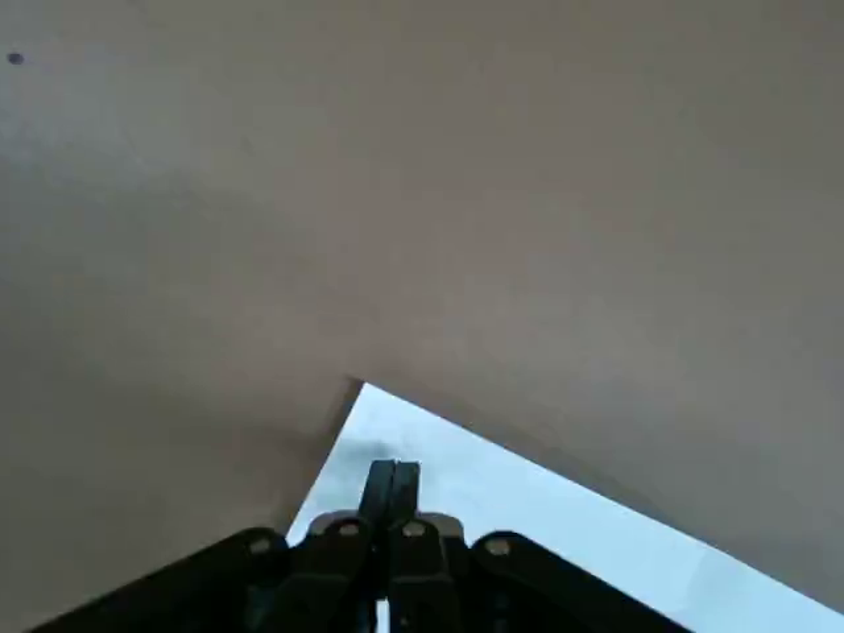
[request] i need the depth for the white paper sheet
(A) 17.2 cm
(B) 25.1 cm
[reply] (A) 17.2 cm
